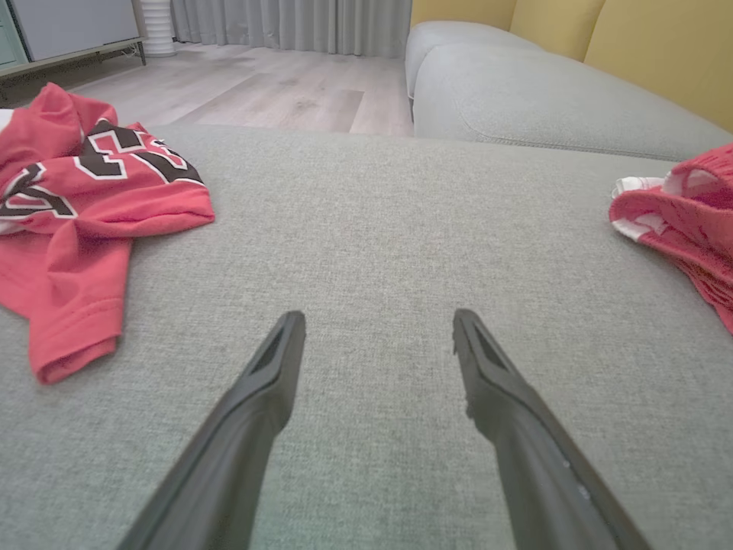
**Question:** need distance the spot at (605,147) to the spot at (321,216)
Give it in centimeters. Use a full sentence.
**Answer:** A straight line from the spot at (605,147) to the spot at (321,216) would be 53.5 centimeters long.

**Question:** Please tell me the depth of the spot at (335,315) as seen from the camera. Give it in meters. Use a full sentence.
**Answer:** From the lens, the spot at (335,315) is about 0.178 meters away.

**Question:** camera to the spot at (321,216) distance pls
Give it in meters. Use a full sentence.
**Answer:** Looking through the camera, the spot at (321,216) is about 0.244 meters away.

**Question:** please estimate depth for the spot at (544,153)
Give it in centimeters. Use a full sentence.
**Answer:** The estimated depth of the spot at (544,153) from the camera is 38.2 centimeters.

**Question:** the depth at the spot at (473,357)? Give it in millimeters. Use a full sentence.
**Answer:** In camera coordinates, the spot at (473,357) has a depth of 85 millimeters.

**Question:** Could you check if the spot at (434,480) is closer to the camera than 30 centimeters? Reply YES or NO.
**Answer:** YES

